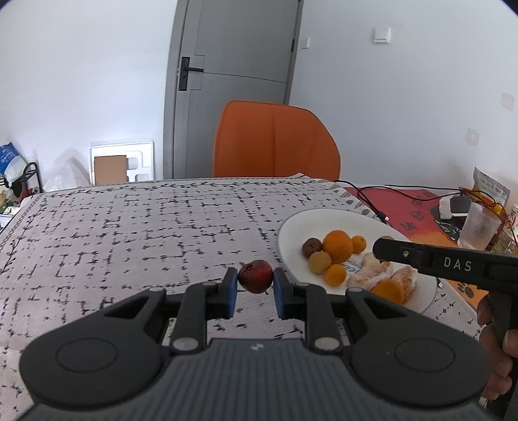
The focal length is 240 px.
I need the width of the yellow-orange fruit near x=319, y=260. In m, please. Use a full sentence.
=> The real width of the yellow-orange fruit near x=319, y=260 is roughly 0.027 m.
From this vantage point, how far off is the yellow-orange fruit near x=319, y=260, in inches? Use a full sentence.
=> From the lens, the yellow-orange fruit near x=319, y=260 is about 10.2 in away.
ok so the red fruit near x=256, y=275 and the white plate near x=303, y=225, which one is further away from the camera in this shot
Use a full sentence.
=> Between the red fruit near x=256, y=275 and the white plate near x=303, y=225, the greater distance from the camera belongs to the white plate.
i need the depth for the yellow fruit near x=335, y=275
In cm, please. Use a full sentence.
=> The yellow fruit near x=335, y=275 is at a depth of 24.6 cm.
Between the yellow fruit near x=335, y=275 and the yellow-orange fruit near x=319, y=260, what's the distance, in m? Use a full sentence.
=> The segment joining the yellow fruit near x=335, y=275 and the yellow-orange fruit near x=319, y=260 has a length of 0.025 m.
